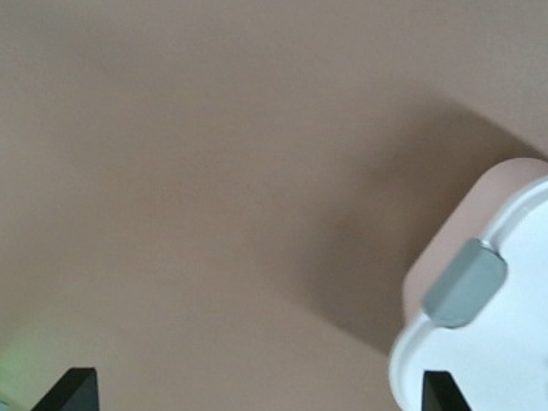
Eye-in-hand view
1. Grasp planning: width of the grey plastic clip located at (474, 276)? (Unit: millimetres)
35 millimetres.
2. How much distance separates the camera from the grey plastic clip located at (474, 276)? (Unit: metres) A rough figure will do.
0.37 metres.
